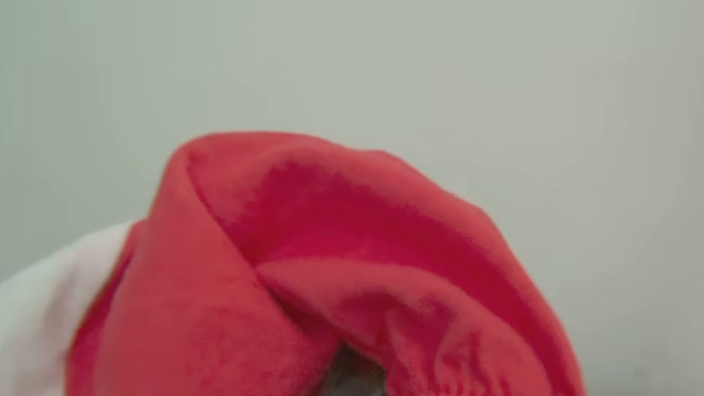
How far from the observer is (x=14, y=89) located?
54.5 cm

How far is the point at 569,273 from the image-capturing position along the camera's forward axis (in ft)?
2.371

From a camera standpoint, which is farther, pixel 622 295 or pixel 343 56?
pixel 622 295

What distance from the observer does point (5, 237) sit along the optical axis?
22.49 inches

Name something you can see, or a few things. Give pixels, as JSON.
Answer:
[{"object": "red garment", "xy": [359, 279]}]

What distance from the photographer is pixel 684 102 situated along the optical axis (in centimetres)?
68.7

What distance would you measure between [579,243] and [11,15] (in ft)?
2.347

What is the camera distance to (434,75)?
0.621 m

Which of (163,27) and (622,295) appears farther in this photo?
(622,295)

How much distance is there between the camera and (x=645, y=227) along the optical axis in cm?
72.8

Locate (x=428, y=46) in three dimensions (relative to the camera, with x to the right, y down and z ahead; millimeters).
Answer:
(88, -172, 612)

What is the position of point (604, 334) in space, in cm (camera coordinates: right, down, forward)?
(40.4, 21.6, 76.3)

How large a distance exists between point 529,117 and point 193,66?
399mm

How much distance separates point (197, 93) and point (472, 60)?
31.4 centimetres

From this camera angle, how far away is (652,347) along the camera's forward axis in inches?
31.26

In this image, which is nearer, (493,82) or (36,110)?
(36,110)

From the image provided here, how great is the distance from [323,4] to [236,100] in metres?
0.138

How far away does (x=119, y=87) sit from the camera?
22.17 inches
